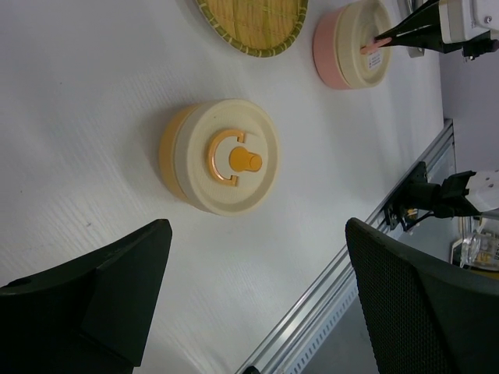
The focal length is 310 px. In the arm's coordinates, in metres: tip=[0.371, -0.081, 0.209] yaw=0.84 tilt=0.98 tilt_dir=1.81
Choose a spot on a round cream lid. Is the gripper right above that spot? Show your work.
Round cream lid: at (228, 144)
Where the gripper would land: (131, 189)
Error right in the image ~ 0.071 m
Error up in the image ~ 0.042 m
Image right, in the arm's axes = (cos(yaw), sin(yaw)) = (cos(0.84), sin(0.84)) = (0.667, 0.745)
Image up, in the arm's axes = (-sin(yaw), cos(yaw)) = (-0.745, 0.667)
Move = error right * image right + error up * image up = 0.071 * (0.667, 0.745) + 0.042 * (-0.745, 0.667) = (0.016, 0.081) m
Target = tip + move = (0.371, -0.081) + (0.016, 0.081) = (0.387, 0.000) m
Length of the move = sqrt(0.016**2 + 0.081**2) = 0.083 m
Lined up (within 0.02 m)? 0.083 >= 0.02, so no
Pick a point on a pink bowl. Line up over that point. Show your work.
Pink bowl: at (324, 38)
Where the gripper would land: (131, 189)
Error right in the image ~ 0.253 m
Error up in the image ~ 0.187 m
Image right, in the arm's axes = (cos(yaw), sin(yaw)) = (cos(0.84), sin(0.84)) = (0.667, 0.745)
Image up, in the arm's axes = (-sin(yaw), cos(yaw)) = (-0.745, 0.667)
Move = error right * image right + error up * image up = 0.253 * (0.667, 0.745) + 0.187 * (-0.745, 0.667) = (0.029, 0.313) m
Target = tip + move = (0.371, -0.081) + (0.029, 0.313) = (0.400, 0.232) m
Length of the move = sqrt(0.029**2 + 0.313**2) = 0.314 m
Lined up to begin with (within 0.02 m)? 0.314 >= 0.02, so no
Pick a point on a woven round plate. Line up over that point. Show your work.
Woven round plate: at (260, 27)
Where the gripper would land: (131, 189)
Error right in the image ~ 0.153 m
Error up in the image ~ 0.181 m
Image right, in the arm's axes = (cos(yaw), sin(yaw)) = (cos(0.84), sin(0.84)) = (0.667, 0.745)
Image up, in the arm's axes = (-sin(yaw), cos(yaw)) = (-0.745, 0.667)
Move = error right * image right + error up * image up = 0.153 * (0.667, 0.745) + 0.181 * (-0.745, 0.667) = (-0.033, 0.235) m
Target = tip + move = (0.371, -0.081) + (-0.033, 0.235) = (0.338, 0.154) m
Length of the move = sqrt((-0.033)**2 + 0.235**2) = 0.237 m
Lined up to begin with (within 0.02 m)? 0.237 >= 0.02, so no
